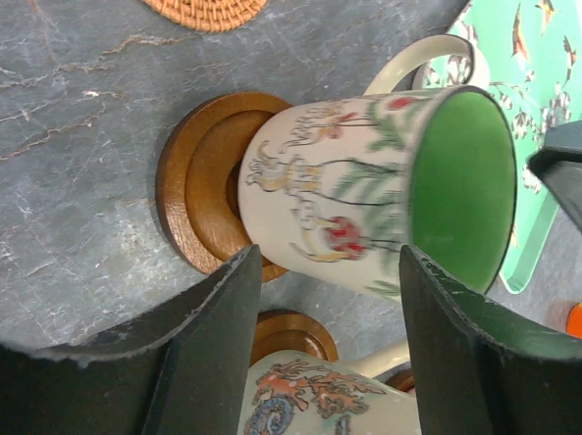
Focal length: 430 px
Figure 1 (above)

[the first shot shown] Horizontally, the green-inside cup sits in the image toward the right.
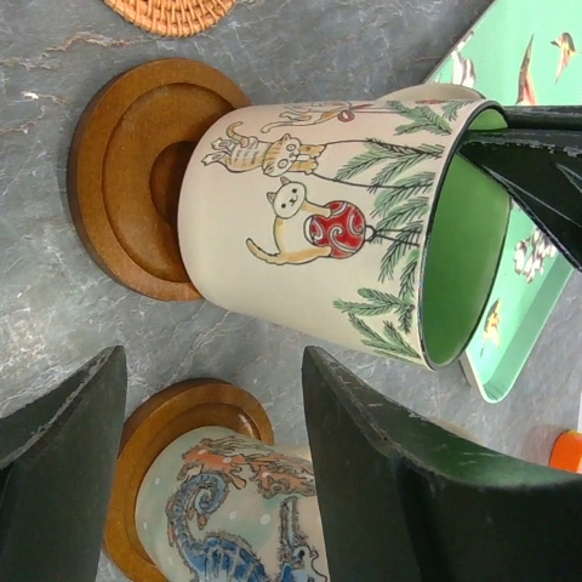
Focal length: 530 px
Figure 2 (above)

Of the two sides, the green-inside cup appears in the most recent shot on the right.
